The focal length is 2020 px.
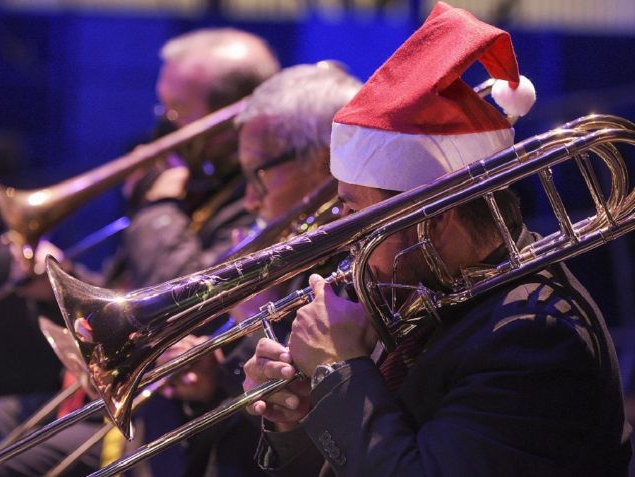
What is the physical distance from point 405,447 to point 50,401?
314 cm

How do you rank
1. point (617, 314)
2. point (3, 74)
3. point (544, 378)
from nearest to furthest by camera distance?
point (544, 378), point (617, 314), point (3, 74)

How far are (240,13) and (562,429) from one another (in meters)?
11.8

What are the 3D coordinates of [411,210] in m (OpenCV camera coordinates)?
(0.14, -0.04, 3.07)

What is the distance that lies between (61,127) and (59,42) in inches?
23.4

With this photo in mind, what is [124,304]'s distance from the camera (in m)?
3.38

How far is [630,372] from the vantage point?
8.87 metres

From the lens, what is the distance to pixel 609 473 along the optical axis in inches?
119

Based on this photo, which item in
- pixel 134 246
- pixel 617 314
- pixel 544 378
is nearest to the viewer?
pixel 544 378

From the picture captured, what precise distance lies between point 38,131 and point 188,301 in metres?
11.0

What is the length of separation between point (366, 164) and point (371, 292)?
0.26 metres

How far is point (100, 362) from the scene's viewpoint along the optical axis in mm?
3380

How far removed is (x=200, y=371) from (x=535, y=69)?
25.5 ft

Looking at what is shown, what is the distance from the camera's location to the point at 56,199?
675cm

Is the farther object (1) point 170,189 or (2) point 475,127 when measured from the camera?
(1) point 170,189

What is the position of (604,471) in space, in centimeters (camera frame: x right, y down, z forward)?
(42, 34, 301)

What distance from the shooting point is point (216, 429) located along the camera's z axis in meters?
4.78

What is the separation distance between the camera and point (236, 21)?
13593 millimetres

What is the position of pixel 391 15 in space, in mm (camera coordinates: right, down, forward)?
(463, -1385, 12598)

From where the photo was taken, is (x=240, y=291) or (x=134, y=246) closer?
(x=240, y=291)

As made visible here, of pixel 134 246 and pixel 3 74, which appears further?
pixel 3 74

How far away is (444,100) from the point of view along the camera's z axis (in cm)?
323

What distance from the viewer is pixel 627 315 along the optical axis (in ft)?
30.1
